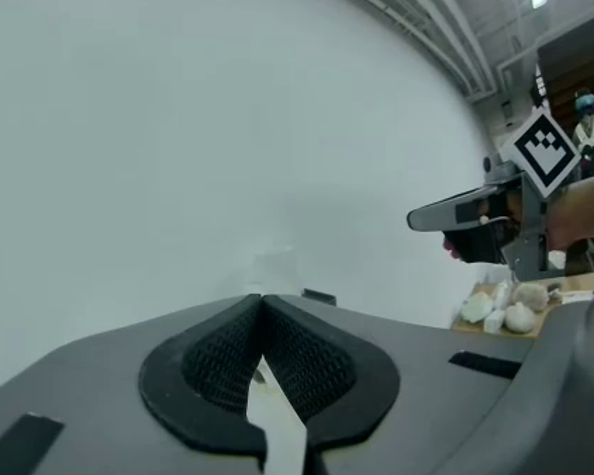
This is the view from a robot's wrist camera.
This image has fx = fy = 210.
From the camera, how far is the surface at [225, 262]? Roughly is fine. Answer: 338 mm
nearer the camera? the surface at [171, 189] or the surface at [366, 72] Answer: The surface at [171, 189]
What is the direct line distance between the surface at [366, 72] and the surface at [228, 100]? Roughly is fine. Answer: 669 mm
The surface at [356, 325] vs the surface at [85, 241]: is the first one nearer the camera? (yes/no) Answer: Yes
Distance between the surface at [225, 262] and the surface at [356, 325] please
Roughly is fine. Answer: 289 mm
